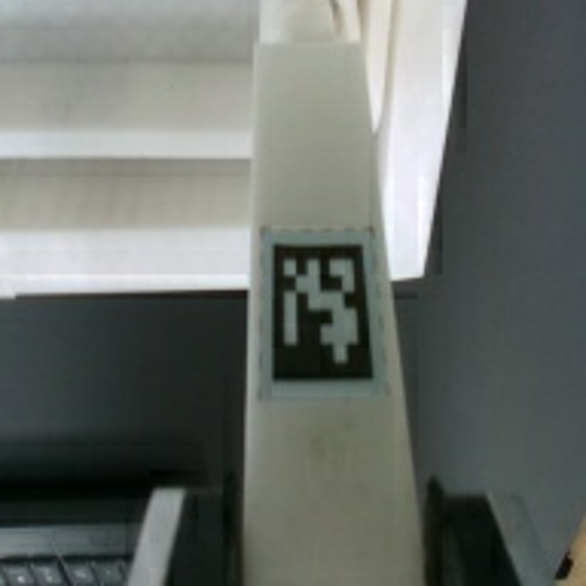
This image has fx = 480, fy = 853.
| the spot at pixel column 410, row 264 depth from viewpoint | 199 mm |
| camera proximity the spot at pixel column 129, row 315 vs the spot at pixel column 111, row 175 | the spot at pixel column 111, row 175 |
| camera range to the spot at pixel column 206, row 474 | 322 mm |
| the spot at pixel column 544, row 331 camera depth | 264 mm |
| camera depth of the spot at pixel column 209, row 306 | 255 mm |
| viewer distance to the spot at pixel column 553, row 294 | 251 mm |
